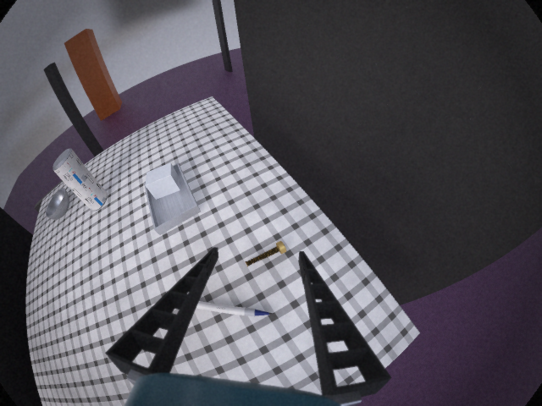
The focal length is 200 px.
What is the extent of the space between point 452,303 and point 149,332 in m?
1.215

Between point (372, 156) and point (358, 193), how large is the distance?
3.70 inches

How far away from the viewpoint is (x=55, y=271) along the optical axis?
0.225 metres

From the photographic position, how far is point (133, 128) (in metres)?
1.838

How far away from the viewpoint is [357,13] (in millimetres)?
160

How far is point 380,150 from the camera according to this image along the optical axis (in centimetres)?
26.6

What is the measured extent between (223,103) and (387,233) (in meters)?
1.988

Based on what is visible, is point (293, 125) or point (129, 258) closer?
point (129, 258)

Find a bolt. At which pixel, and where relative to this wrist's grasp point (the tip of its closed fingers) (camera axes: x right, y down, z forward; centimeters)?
(268, 254), offset (0.8, 1.6, 6.5)

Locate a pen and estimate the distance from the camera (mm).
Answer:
(231, 309), 196 mm

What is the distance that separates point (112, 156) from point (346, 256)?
1.908ft

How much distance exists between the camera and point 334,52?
0.769 feet

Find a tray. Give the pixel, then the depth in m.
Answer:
(172,205), 0.294 m

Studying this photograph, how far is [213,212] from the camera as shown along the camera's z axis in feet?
0.934

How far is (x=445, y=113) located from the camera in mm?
147

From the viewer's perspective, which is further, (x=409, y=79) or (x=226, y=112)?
(x=226, y=112)

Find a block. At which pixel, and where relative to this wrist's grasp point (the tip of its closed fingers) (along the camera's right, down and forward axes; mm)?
[163, 181], offset (-157, -78, 116)

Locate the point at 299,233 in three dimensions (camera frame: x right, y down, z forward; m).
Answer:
(0.036, 0.039, 0.257)

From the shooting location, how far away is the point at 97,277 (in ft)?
0.740

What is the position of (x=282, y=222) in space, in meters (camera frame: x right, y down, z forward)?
(0.015, 0.026, 0.267)

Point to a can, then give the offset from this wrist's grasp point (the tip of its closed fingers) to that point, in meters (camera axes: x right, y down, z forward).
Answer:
(80, 179), offset (-0.332, -0.086, 0.080)

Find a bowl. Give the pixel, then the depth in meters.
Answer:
[55,203], 0.309 meters
